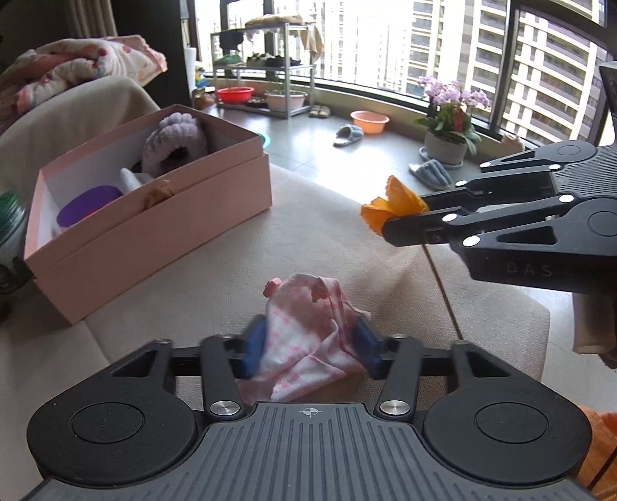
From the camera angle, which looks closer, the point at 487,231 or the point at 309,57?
the point at 487,231

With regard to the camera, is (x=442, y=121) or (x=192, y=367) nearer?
(x=192, y=367)

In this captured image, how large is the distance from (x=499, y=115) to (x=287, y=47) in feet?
4.910

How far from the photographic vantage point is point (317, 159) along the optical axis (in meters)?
1.550

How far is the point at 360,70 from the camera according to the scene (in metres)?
1.950

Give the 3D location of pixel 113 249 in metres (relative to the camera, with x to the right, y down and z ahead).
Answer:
(-0.131, -0.004, 0.160)

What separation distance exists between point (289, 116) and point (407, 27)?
3.847 ft

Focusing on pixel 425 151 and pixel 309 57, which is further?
pixel 309 57

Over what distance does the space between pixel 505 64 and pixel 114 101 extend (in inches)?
76.13

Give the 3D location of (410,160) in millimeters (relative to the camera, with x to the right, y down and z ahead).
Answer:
(585, -552, 1560)

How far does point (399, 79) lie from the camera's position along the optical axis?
6.018 ft

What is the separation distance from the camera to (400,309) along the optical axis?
0.586 ft

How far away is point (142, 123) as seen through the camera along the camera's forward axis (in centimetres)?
28.5

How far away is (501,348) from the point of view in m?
0.153

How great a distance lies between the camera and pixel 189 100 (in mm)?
913

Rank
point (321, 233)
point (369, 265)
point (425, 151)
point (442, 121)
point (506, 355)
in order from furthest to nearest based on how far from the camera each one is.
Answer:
point (425, 151) → point (442, 121) → point (321, 233) → point (369, 265) → point (506, 355)

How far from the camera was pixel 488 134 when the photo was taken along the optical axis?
1.483m

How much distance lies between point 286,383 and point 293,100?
2.256 m

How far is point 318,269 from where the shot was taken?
0.203 metres

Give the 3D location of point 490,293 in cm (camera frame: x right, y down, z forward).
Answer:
(13.5, 2.9, 18.5)

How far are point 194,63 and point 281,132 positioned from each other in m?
0.808

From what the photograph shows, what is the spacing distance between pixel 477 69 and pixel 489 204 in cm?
204.7

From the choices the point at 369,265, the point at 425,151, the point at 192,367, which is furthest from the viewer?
the point at 425,151
